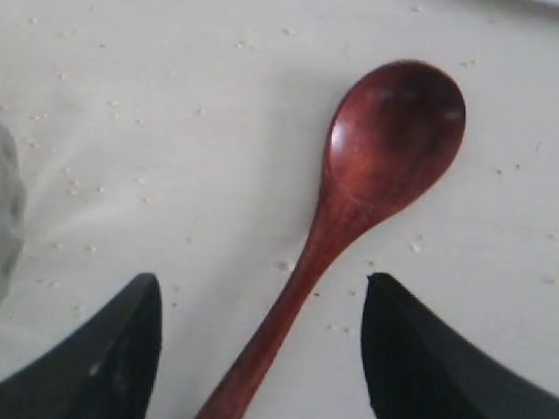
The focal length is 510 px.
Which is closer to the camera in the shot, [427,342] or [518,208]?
[427,342]

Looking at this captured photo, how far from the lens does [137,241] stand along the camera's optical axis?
189mm

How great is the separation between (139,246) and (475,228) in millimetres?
121

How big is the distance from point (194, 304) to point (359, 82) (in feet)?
0.322

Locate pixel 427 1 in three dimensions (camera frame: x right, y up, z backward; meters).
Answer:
(0.054, 0.076, -0.183)

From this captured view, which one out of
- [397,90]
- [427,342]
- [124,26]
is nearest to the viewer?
[427,342]

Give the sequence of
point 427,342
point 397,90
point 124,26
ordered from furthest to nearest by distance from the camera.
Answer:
point 124,26, point 397,90, point 427,342

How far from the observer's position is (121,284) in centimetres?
18.9

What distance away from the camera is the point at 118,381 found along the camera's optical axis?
0.089 meters

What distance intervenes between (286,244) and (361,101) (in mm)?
58

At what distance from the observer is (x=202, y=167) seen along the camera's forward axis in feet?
0.616

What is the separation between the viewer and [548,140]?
180 millimetres

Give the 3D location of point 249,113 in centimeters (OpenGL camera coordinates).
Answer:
(-1.1, 3.6, -18.7)

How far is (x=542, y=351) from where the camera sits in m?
0.178

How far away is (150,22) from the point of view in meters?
0.190

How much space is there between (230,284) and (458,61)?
11.6cm

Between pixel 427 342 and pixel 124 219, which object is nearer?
pixel 427 342

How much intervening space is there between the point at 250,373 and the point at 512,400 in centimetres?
12.0

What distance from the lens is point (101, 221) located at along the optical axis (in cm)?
19.0

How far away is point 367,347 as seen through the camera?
0.118 m

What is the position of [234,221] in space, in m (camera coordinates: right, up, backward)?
(-0.016, -0.004, -0.186)

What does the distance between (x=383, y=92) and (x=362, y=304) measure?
2.92 inches

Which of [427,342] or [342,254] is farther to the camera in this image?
[342,254]
